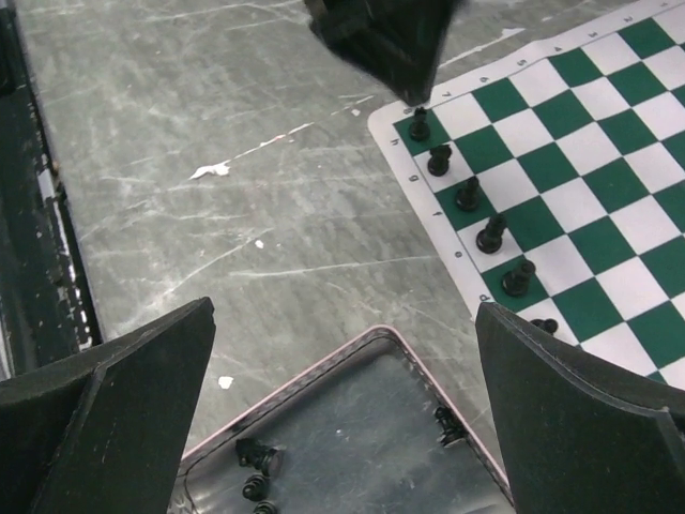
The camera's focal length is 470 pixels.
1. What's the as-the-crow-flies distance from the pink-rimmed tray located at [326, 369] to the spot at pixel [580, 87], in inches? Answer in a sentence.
The Euclidean distance from the pink-rimmed tray located at [326, 369] to the spot at pixel [580, 87] measures 12.4 in.
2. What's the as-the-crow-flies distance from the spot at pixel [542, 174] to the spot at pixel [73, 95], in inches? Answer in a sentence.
The Euclidean distance from the spot at pixel [542, 174] to the spot at pixel [73, 95] measures 16.9 in.
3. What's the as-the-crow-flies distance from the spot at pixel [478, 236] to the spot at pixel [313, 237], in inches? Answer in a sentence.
The Euclidean distance from the spot at pixel [478, 236] to the spot at pixel [313, 237] measures 5.0 in.
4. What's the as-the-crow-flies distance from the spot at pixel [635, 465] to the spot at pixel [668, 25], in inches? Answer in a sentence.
The Euclidean distance from the spot at pixel [635, 465] to the spot at pixel [668, 25] measures 19.0 in.
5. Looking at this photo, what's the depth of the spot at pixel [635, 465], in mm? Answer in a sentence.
Relative to the camera, the spot at pixel [635, 465] sits at a depth of 61 mm.
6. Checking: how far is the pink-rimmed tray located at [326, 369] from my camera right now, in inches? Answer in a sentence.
The pink-rimmed tray located at [326, 369] appears at a camera distance of 12.7 in.
